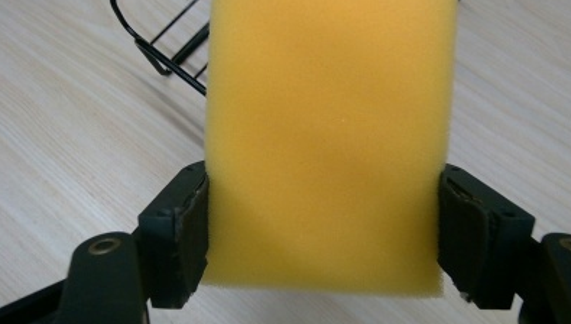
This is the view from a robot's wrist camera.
In this picture, how far from the camera is the yellow-orange sponge at (330, 132)? A rough figure will do. Say it as you would aloud.
eighty-eight millimetres
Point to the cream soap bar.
not in view
